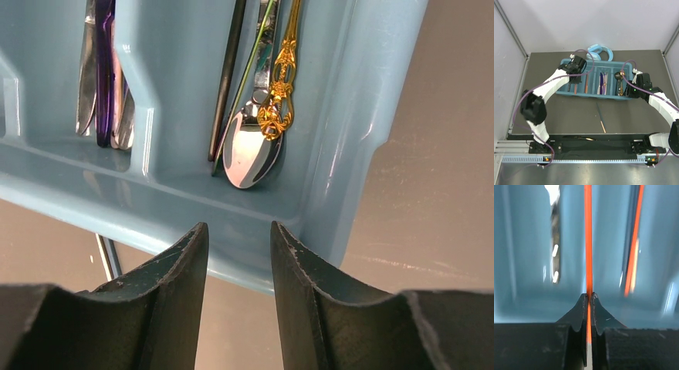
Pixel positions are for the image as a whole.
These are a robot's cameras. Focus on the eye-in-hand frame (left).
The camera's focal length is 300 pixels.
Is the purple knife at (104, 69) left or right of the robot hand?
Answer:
From what I can see, left.
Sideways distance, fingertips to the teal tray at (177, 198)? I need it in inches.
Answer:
Best guess: 1.6 in to the left.
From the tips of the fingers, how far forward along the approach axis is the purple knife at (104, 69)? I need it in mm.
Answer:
151 mm.
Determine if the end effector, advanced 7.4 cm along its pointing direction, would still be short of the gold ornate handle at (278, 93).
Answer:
yes
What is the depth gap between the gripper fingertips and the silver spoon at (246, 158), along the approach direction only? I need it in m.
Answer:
That'd be 0.071 m.
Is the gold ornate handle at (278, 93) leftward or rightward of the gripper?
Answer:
Right, as far as I can tell.
